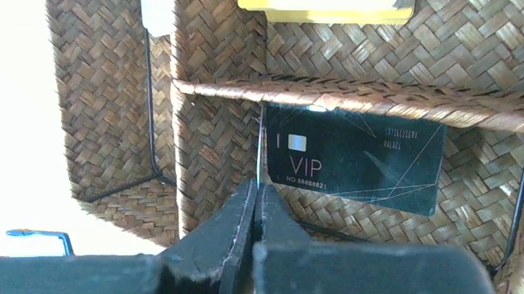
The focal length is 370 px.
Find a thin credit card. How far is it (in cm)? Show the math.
Location: (363, 157)
Opposite edges: (267, 145), (439, 169)
Size in pixels = √((439 − 267)² + (169 − 145)²) = 174 px
Real size ≈ 9.1 cm
Depth = focal length × real size / size in pixels = 370 × 9.1 / 174 = 19.4 cm
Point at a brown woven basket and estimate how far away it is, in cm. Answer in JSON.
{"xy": [450, 70], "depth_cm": 18.2}
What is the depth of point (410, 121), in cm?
16.8
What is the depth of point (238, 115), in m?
0.224
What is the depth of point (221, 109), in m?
0.210
